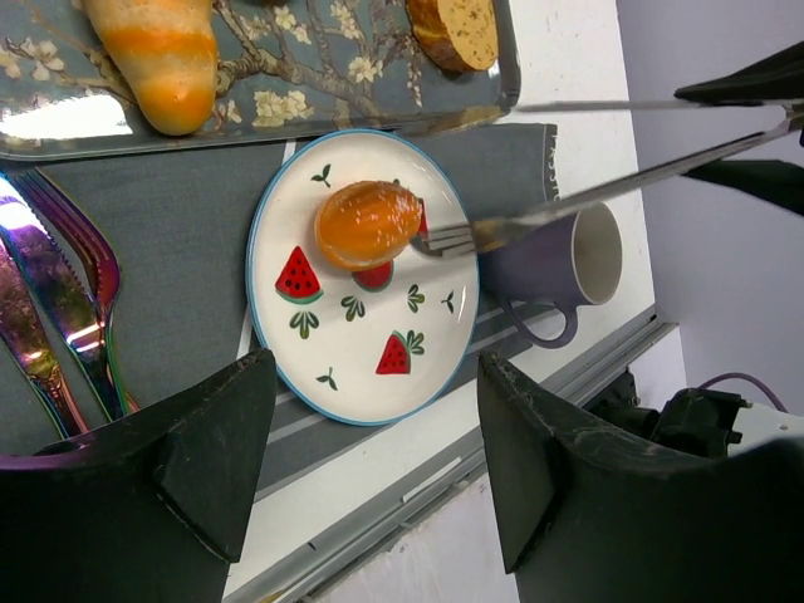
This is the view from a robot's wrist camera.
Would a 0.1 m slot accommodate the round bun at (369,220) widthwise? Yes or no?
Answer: Yes
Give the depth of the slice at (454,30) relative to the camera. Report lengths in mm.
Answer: It's about 387 mm away.
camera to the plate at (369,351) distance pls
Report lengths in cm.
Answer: I'd estimate 35.6 cm.
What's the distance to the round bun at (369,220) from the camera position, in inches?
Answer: Maybe 12.0 in.
